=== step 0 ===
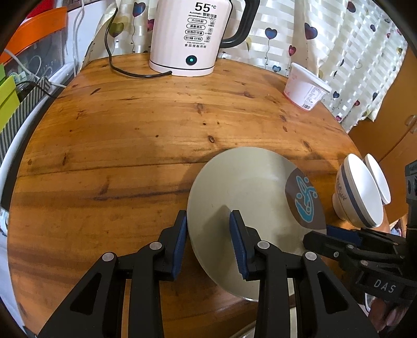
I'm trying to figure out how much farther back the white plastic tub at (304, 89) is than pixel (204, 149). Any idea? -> It's 0.099 meters farther away.
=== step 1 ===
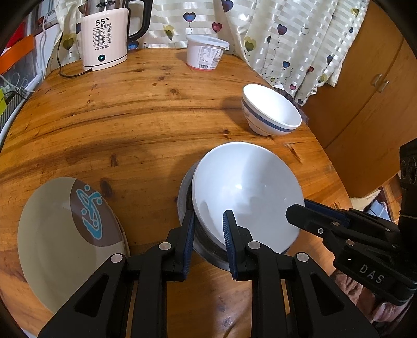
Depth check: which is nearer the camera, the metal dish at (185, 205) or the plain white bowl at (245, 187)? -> Should be the metal dish.
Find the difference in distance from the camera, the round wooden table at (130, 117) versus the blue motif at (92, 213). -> 0.105 meters.
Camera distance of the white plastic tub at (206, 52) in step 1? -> About 0.312 meters from the camera.
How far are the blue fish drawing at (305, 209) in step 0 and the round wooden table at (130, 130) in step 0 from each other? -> I'd say 0.212 meters.
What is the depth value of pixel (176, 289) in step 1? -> Roughly 0.126 meters from the viewpoint.
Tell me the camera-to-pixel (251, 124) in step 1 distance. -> Close to 0.242 meters.
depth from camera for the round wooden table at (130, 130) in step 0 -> I'd say 0.164 meters.
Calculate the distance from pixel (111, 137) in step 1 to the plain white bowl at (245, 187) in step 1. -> Looks like 0.191 meters.
